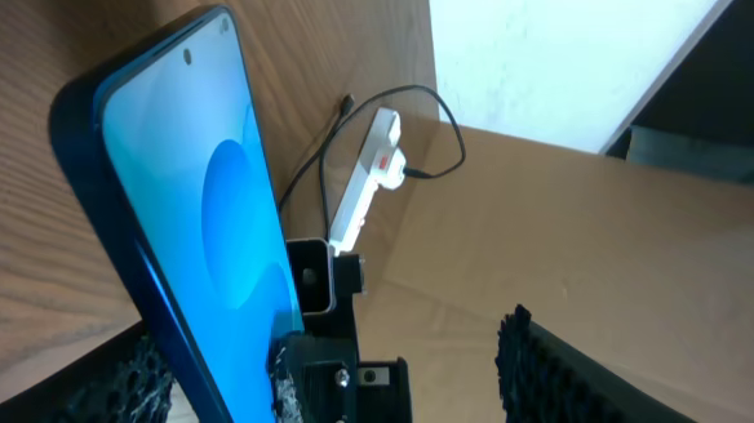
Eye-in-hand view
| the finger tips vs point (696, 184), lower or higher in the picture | lower |
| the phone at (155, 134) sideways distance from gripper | left: 3.0 cm |
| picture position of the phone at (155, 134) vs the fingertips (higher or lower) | higher |
